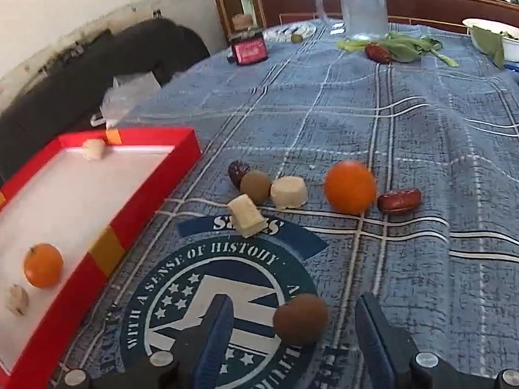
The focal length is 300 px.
Input: If this photo were printed on thin paper and viewed through the back against a light, would the round emblem appear to the left or right of the orange at <349, 187>?
Output: right
Input: Name the side of the orange at <349, 187> where the round emblem is, left or right.
Output: left
Input: Where should a robot be, right or left of the blue checked cloth at <486, 282>, to push it away from the side edge of the picture it's nearest?
Output: right
Input: Hooking the blue checked cloth at <486, 282> and towing it rightward across the picture would take it which way, away from the centre or toward the centre?
Output: away from the centre
